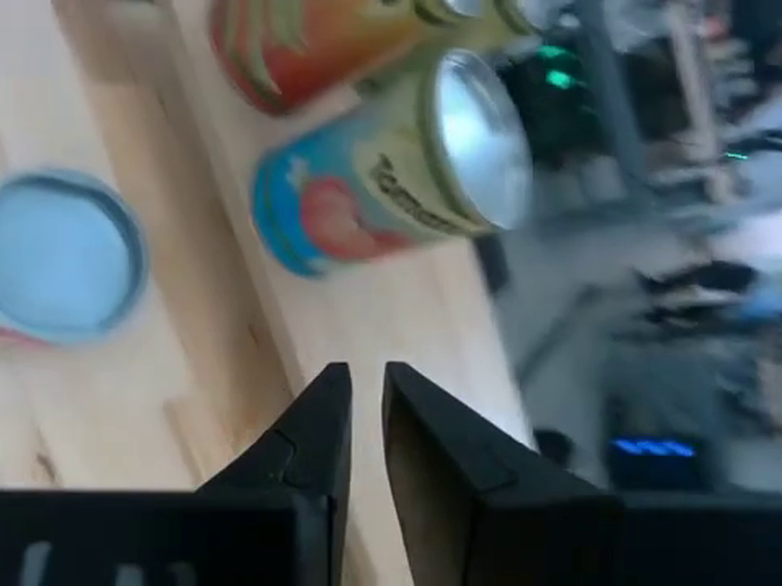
Prompt: What translation, sideways and vertical only, points the jaws at the small can @ (295, 46)?
1) left 0.8 inches and down 3.0 inches
2) left 0.8 inches and up 3.0 inches
Response: 2)

Prompt: With 2 inches more along my pointing direction, would I still be short of the small can @ (295, 46)?
1) No
2) Yes
Response: 2)

